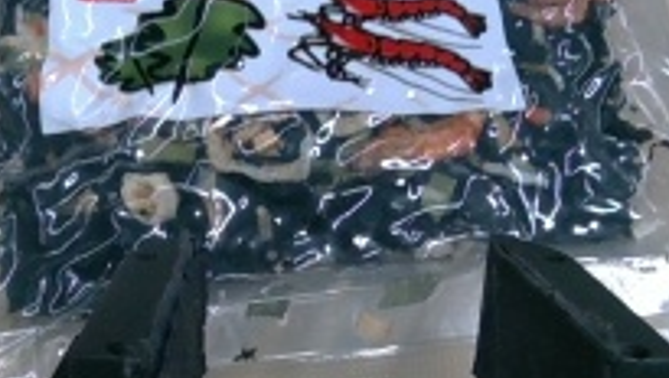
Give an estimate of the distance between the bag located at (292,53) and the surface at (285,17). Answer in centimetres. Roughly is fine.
1 centimetre.
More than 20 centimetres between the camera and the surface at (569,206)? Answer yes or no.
No.
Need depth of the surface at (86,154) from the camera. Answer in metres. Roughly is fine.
0.14 metres.
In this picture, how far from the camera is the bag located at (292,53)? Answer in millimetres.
153 millimetres.
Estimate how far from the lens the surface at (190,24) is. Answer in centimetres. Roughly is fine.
16 centimetres.
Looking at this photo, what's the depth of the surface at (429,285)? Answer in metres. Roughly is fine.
0.13 metres.
